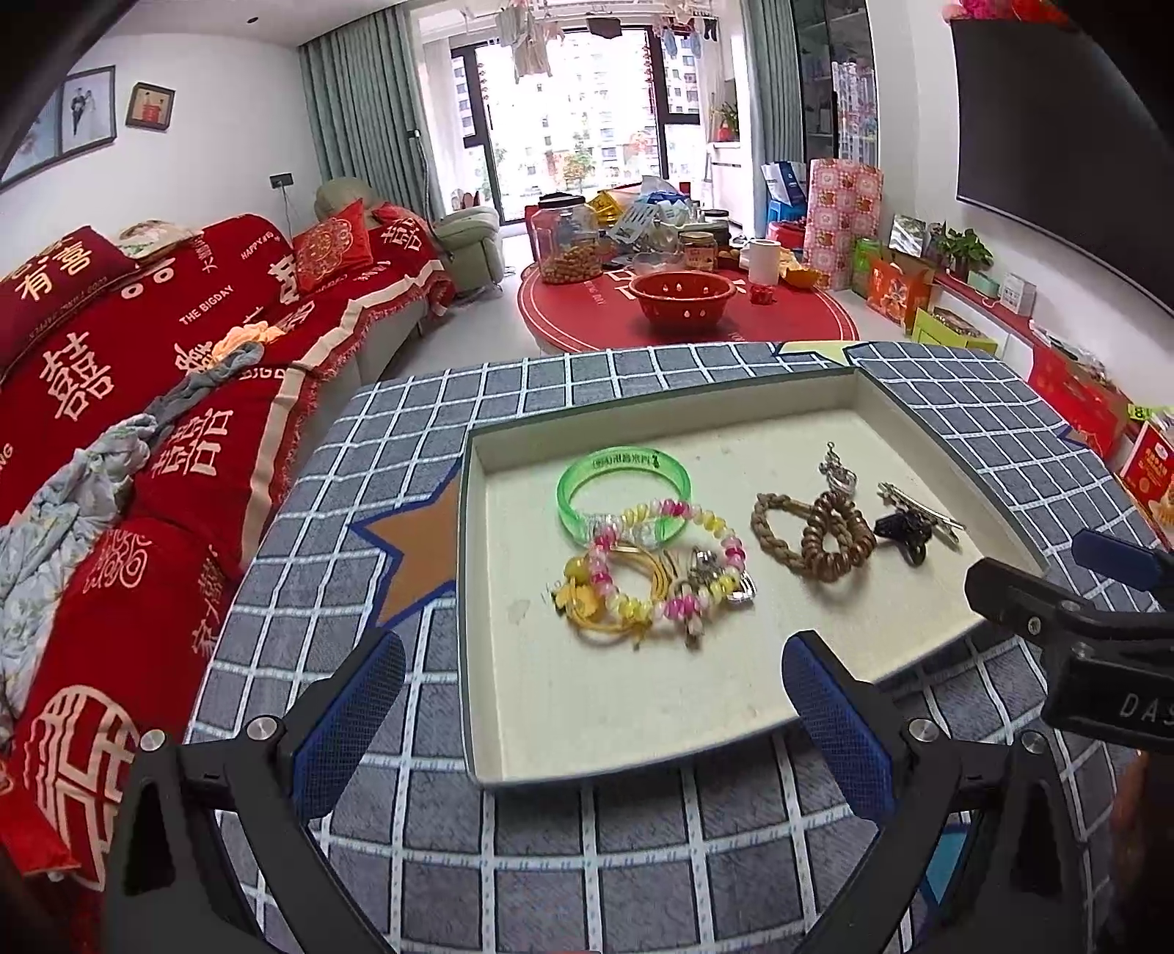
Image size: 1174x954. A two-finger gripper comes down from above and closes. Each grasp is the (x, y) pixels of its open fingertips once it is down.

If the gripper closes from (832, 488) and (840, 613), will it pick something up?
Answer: Yes

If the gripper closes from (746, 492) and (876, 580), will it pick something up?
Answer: Yes

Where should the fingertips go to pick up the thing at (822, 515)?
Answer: [[732, 512], [885, 568]]

